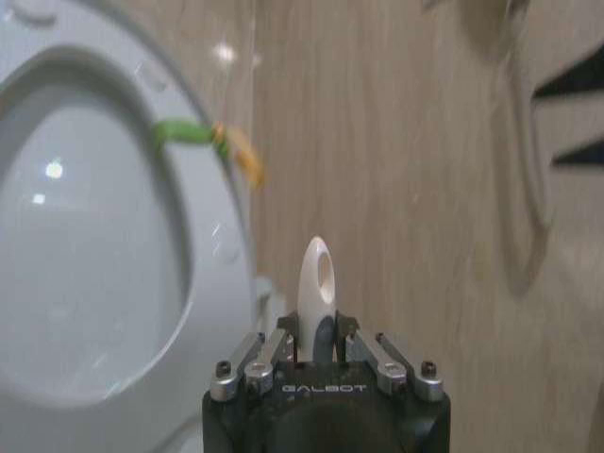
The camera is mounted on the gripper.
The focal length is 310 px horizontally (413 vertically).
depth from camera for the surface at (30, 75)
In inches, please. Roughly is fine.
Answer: 13 inches
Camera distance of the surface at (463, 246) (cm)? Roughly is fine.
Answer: 54 centimetres
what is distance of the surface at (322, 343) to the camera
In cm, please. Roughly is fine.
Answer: 18 centimetres
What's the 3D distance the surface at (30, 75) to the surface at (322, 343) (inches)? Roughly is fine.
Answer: 15 inches
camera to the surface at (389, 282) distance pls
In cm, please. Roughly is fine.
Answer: 62 centimetres
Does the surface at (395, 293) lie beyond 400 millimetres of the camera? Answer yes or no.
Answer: Yes
